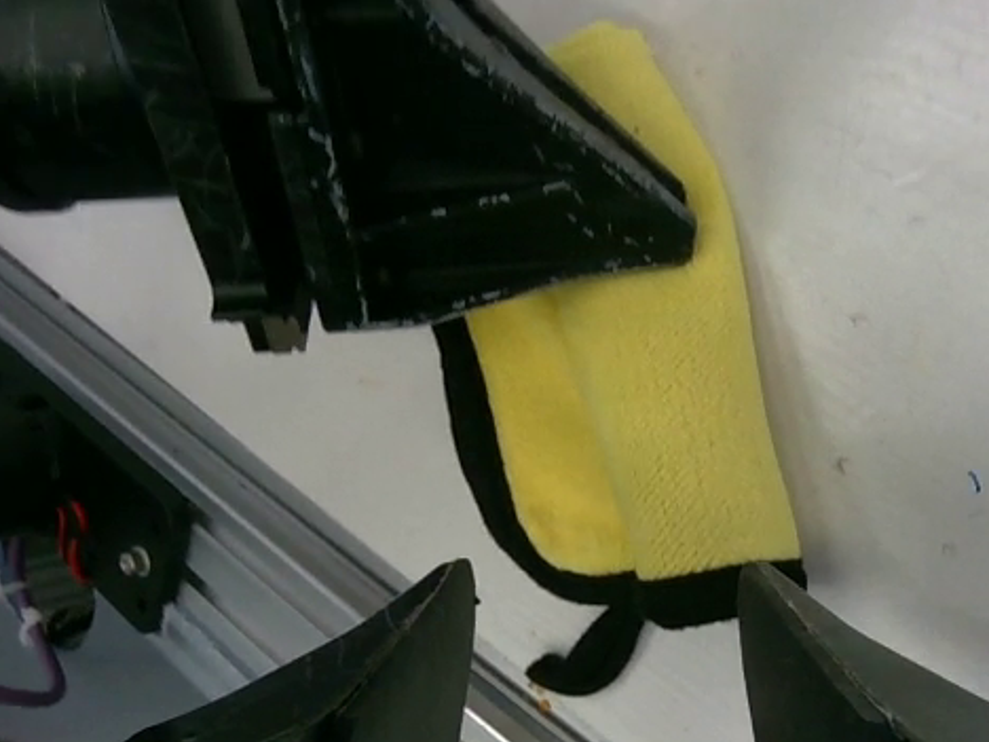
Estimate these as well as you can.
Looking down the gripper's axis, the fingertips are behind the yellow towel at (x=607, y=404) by 6.2 cm.
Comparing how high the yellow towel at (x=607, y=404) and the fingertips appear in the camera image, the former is higher.
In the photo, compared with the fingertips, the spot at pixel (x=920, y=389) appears higher.
